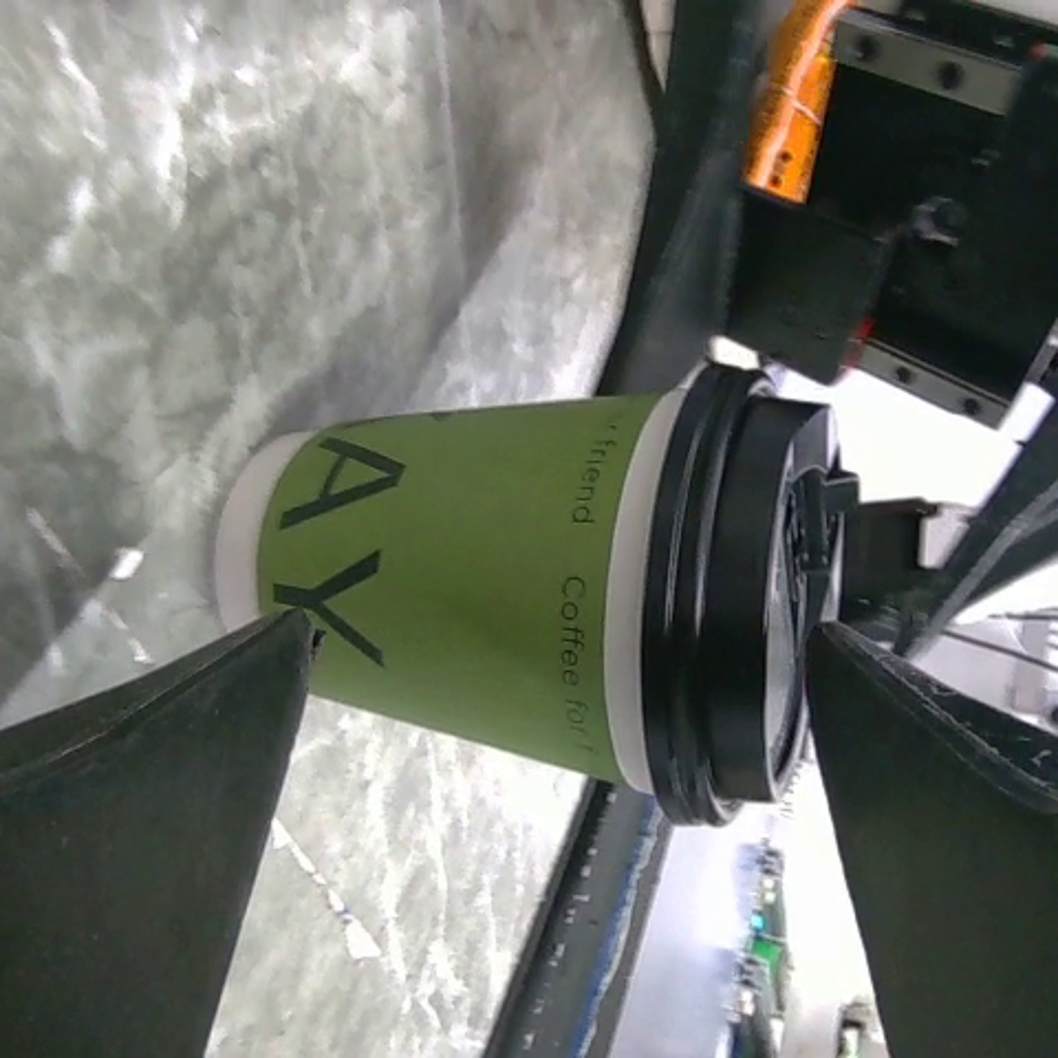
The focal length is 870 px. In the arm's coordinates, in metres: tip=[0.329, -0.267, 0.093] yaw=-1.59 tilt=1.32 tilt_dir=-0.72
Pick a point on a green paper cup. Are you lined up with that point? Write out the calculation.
Green paper cup: at (505, 567)
Spot straight below the gripper: (515, 633)
Error right in the image ≈ -0.002 m
Error up in the image ≈ 0.012 m
Image right, in the arm's axes = (cos(yaw), sin(yaw)) = (cos(-1.59), sin(-1.59)) = (-0.019, -1.000)
Image up, in the arm's axes = (-sin(yaw), cos(yaw)) = (1.000, -0.019)
Move = error right · image right + error up · image up = -0.002 · (-0.019, -1.000) + 0.012 · (1.000, -0.019) = (0.012, 0.002) m
New position = tip + move = (0.329, -0.267) + (0.012, 0.002) = (0.341, -0.265) m
Length of the move = √(0.012² + 0.002²) = 0.012 m
Lined up (within 0.02 m)? 0.012 < 0.02, so yes
